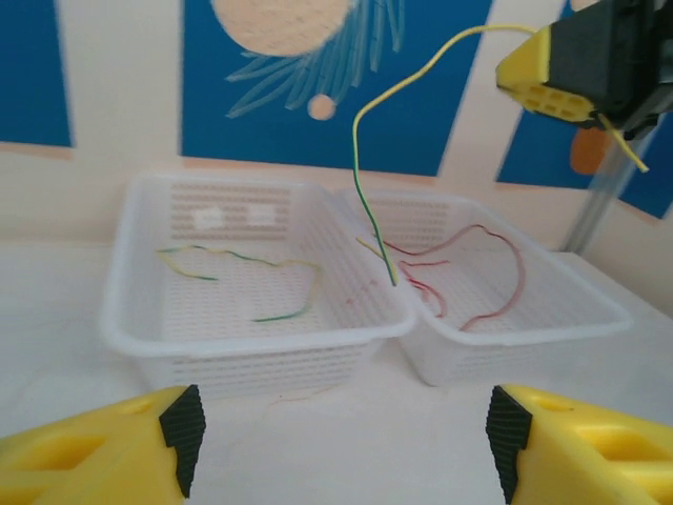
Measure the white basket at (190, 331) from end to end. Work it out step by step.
Real size ≈ 26.2 cm
Edge pixels: (109, 275), (406, 304)
Apparent size = sqrt((406 - 109)^2 + (304 - 275)^2) = 298 px
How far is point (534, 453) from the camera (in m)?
0.073
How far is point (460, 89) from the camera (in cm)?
64.0
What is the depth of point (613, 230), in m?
0.837
